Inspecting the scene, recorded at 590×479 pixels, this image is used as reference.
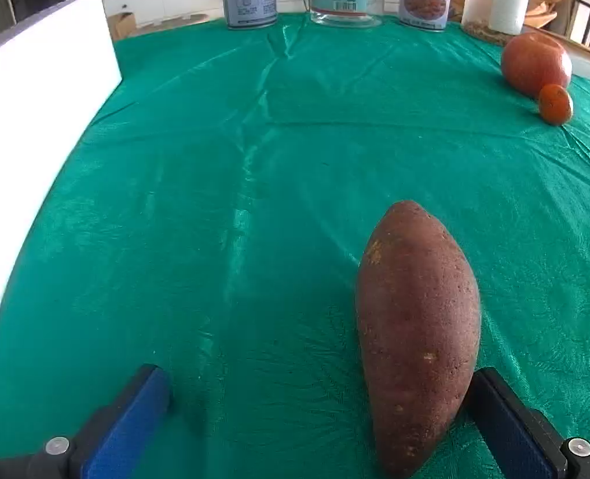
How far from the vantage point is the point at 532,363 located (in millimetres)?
106

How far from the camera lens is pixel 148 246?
153 mm

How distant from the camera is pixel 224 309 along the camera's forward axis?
0.130 m

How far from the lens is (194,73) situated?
282mm

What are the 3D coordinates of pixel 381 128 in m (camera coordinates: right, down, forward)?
(0.052, -0.069, 0.207)

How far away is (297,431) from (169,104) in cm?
23.6

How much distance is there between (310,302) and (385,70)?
0.746ft

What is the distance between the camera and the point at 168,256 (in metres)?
0.148

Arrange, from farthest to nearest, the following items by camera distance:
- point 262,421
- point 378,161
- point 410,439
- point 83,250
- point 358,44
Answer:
point 358,44 > point 378,161 > point 83,250 > point 262,421 > point 410,439

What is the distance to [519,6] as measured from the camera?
0.313m

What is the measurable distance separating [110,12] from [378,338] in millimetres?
3037

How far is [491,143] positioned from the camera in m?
0.198

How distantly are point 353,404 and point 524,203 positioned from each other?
0.139 metres

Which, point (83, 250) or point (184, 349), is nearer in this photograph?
point (184, 349)

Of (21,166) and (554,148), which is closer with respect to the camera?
(21,166)

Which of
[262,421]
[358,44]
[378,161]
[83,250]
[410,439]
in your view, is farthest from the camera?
[358,44]

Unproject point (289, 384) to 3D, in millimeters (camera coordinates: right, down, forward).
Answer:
(-2, 47, 110)

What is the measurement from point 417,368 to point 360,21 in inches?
15.61

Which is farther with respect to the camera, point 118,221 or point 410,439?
point 118,221

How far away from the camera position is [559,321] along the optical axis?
4.57 inches

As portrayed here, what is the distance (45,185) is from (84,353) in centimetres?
12.8

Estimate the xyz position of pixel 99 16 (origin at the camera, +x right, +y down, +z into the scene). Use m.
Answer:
(-0.172, -0.198, 0.234)

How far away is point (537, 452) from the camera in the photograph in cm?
5.7
